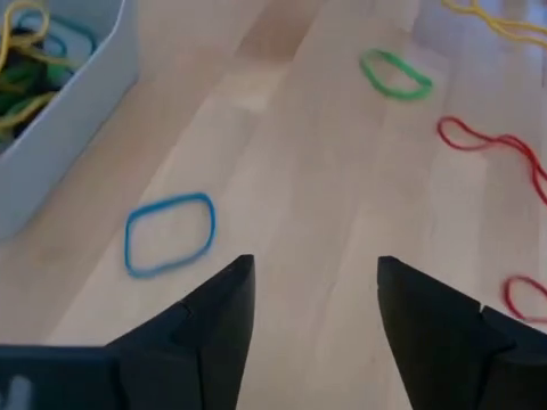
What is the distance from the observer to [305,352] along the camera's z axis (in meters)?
0.216

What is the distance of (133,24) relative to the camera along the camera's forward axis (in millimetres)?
254

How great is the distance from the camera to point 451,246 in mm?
265

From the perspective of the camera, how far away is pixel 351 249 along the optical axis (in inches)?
9.90

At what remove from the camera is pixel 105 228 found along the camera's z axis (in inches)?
9.08

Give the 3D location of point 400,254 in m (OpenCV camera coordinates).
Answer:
(0.088, 0.034, 0.256)

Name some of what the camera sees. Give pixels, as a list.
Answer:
- blue band (169, 232)
- bin (29, 125)

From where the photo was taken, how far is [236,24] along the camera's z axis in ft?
1.101

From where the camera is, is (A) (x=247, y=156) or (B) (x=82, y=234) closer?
(B) (x=82, y=234)

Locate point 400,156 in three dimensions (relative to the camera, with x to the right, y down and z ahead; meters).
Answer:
(0.102, -0.039, 0.296)

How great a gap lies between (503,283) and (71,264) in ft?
0.937

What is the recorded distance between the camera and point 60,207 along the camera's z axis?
23.2 cm

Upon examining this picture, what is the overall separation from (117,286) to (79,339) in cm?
3.4

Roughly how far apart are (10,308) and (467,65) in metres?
0.422

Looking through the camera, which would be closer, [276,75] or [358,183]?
[358,183]

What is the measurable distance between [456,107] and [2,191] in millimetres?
348

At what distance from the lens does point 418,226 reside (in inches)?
10.58

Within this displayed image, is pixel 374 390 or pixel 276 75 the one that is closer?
pixel 374 390
